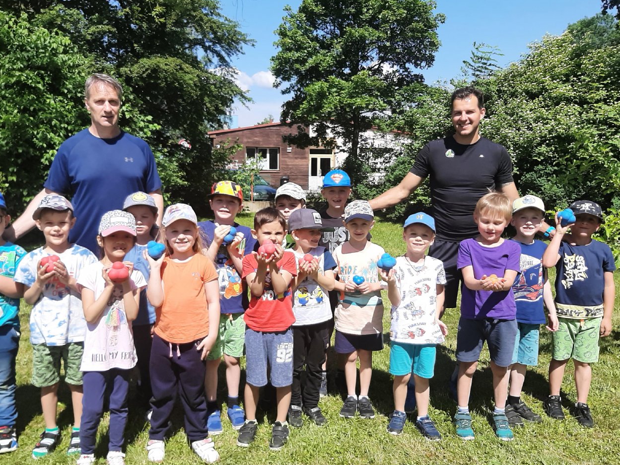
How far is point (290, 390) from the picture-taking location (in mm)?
3916

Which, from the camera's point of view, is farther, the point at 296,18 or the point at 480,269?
the point at 296,18

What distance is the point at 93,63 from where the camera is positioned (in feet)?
43.9

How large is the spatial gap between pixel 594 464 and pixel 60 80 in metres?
13.1

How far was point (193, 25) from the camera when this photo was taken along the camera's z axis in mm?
17383

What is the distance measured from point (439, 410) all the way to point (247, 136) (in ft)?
99.9

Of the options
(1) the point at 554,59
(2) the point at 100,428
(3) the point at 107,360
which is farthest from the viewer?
(1) the point at 554,59

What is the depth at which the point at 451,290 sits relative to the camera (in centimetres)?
453

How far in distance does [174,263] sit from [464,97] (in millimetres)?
2797

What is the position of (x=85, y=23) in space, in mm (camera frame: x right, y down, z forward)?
(-6873, -6380, 14458)

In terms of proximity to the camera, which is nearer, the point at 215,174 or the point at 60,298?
the point at 60,298

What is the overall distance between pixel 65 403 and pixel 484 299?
395 centimetres

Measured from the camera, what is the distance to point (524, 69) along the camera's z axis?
18807mm

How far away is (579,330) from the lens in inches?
167

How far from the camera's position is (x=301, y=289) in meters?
4.05

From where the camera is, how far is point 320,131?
24.5m

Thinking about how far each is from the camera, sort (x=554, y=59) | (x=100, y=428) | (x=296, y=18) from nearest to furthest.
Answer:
1. (x=100, y=428)
2. (x=554, y=59)
3. (x=296, y=18)

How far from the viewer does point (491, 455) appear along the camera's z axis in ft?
12.1

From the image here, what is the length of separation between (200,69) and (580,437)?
56.1 ft

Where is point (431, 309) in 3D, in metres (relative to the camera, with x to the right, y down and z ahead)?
(0.99, 0.63, 3.92)

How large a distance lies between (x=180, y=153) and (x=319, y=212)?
48.2ft

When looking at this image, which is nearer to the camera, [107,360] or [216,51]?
[107,360]

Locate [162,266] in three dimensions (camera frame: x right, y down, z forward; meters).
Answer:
(-1.11, 0.26, 3.56)
